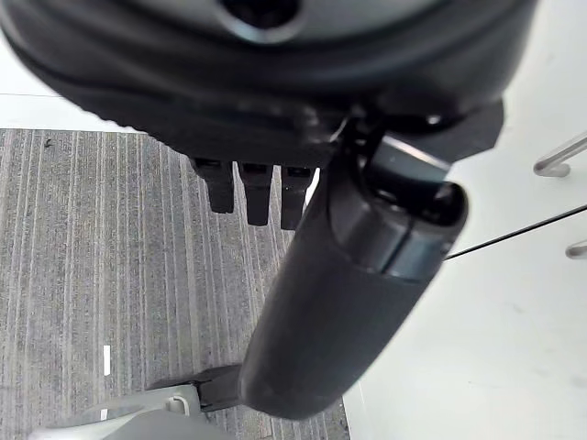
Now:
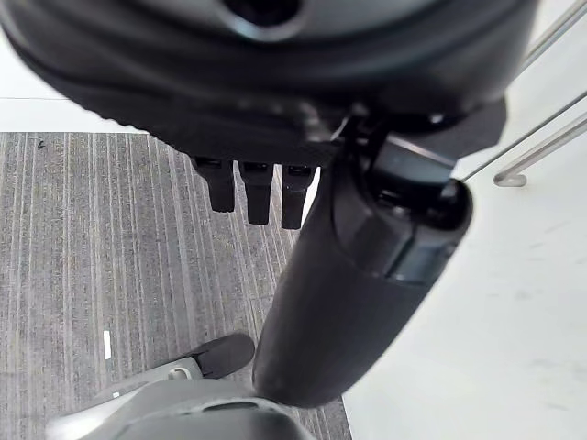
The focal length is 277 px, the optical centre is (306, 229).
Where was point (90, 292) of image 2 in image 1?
[92, 304]
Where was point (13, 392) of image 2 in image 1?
[9, 407]
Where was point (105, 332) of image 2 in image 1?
[106, 347]
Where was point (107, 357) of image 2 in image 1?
[106, 373]
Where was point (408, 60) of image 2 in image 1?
on the gripper
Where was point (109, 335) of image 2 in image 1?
[109, 350]
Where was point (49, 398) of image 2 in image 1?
[45, 414]
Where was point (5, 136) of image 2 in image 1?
[11, 132]
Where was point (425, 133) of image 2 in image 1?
on the gripper
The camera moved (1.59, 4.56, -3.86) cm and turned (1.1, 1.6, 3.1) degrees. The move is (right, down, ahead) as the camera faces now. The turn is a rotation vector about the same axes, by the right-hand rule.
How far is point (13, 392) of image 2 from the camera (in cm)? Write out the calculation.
Same point in image 1: (9, 407)
Lens distortion: too large to triangulate
Depth by eye ≈ 43.9 cm
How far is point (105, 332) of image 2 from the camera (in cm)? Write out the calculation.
Same point in image 1: (106, 347)
Lens distortion: small
With the camera's turn undone = (106, 347) rotated by (-1.1, -1.6, -3.1) degrees = (99, 367)
Shift in y = 367 − 332 = 35 px
Pixels from centre = 367 − 229 = 138 px
Depth = (focal length × move down − pixels from centre × move ahead) ÷ shift = (277 × 4.56 − 138 × (-3.86)) ÷ 35 = (1263.12 − (-532.68)) ÷ 35 = 1795.8 ÷ 35 = 51.3 cm
